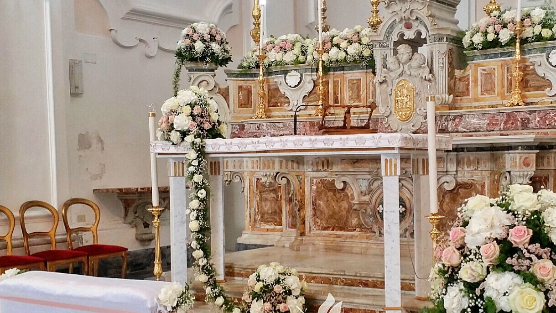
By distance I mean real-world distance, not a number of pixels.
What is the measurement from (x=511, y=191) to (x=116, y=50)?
22.5 feet

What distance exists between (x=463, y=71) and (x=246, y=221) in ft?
9.79

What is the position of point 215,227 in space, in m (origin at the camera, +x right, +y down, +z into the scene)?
(-0.53, 0.61, 6.53)

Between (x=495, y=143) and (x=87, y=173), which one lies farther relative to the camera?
(x=87, y=173)

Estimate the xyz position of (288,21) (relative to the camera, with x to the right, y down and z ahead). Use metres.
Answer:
(0.15, -2.00, 11.35)

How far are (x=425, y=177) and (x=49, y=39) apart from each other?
4482mm

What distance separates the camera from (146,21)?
9.55 meters

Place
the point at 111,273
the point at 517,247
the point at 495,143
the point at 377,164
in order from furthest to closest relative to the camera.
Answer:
the point at 111,273, the point at 377,164, the point at 495,143, the point at 517,247

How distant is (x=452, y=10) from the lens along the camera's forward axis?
665cm

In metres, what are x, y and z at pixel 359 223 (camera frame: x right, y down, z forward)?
(0.80, 0.66, 7.43)

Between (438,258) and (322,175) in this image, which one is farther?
(322,175)

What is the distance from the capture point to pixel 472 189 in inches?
251

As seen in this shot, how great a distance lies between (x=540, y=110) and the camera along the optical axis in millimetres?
6198

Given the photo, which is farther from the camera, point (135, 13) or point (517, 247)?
point (135, 13)

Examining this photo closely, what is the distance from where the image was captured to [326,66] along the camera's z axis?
7.46 meters

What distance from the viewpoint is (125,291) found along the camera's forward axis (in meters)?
3.73

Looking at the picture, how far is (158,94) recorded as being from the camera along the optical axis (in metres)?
9.74

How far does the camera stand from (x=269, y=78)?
25.7 feet

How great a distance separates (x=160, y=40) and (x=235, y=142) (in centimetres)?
445

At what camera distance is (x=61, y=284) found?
3.98 m

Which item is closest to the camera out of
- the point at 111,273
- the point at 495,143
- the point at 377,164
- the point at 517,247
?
the point at 517,247

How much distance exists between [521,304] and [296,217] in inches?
206

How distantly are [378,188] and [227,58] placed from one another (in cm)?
211
